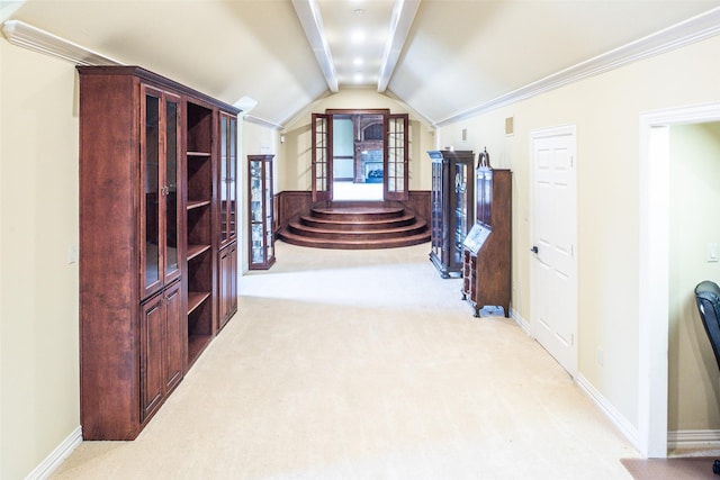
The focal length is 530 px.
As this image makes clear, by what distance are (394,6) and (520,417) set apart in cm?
390

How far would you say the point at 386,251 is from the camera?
10.1 metres

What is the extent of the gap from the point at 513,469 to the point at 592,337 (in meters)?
1.29

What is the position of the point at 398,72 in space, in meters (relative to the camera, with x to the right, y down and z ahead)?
(0.62, -2.69, 8.54)

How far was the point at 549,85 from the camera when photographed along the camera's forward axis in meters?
4.35

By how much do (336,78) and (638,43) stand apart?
7682 millimetres

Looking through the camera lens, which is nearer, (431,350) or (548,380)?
(548,380)

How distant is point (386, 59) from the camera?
7.49m

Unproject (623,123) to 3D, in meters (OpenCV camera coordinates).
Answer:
(1.55, -0.69, 3.13)

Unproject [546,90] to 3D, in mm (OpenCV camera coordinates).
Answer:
(1568, -1260, 4484)

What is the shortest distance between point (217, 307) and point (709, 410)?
12.8 feet

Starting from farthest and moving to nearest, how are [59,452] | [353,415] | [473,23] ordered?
[473,23] > [353,415] > [59,452]

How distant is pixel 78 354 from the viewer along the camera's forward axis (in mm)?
3035

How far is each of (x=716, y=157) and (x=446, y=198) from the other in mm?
4861

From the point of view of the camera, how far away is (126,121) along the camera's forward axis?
299 cm

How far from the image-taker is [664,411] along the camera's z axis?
2900mm

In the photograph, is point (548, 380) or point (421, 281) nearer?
point (548, 380)

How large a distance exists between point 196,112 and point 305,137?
7245mm

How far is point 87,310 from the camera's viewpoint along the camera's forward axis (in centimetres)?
304

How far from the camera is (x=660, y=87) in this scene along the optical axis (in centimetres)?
276

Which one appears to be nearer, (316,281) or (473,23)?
(473,23)

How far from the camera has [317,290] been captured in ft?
22.9

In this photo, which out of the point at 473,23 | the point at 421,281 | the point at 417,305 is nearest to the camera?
the point at 473,23
